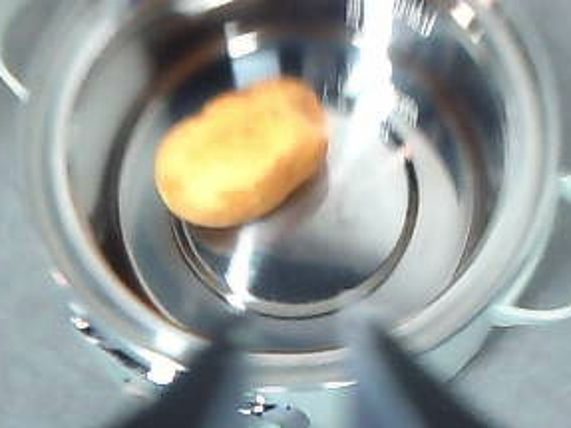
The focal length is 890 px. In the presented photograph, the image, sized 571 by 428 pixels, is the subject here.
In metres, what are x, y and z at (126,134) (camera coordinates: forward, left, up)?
(0.426, 0.076, 0.038)

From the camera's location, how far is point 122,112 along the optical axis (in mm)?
422

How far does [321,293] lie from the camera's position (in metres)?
0.462

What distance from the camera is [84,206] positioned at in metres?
0.389

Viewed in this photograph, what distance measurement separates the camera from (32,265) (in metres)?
0.520

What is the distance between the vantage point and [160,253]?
0.440m

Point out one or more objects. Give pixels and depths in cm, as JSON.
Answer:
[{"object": "smooth oval potato", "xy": [239, 154], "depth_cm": 42.8}]

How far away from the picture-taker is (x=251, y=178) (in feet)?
1.410

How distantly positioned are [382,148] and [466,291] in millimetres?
129

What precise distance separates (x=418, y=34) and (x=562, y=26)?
0.555 feet

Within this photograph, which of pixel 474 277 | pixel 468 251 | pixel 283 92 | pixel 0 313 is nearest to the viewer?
pixel 474 277

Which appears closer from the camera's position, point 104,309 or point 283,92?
point 104,309

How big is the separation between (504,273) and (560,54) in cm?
23.3

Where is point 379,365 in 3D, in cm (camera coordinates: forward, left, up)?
(11.2, -1.2, -1.9)

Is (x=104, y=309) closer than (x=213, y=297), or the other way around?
(x=104, y=309)

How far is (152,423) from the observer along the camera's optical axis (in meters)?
0.095

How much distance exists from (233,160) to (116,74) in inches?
2.66

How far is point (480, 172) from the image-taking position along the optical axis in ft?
1.423
